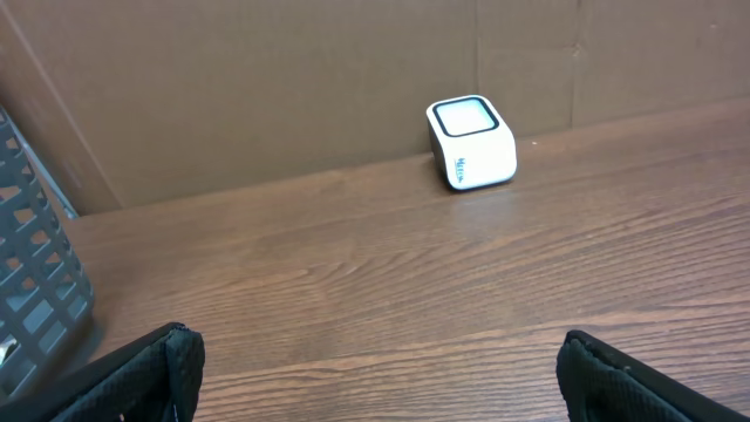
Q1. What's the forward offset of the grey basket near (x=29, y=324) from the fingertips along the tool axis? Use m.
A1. Around 0.145 meters forward.

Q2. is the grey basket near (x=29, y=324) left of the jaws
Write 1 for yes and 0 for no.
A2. 1

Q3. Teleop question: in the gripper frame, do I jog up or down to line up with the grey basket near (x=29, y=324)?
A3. The gripper should go down.

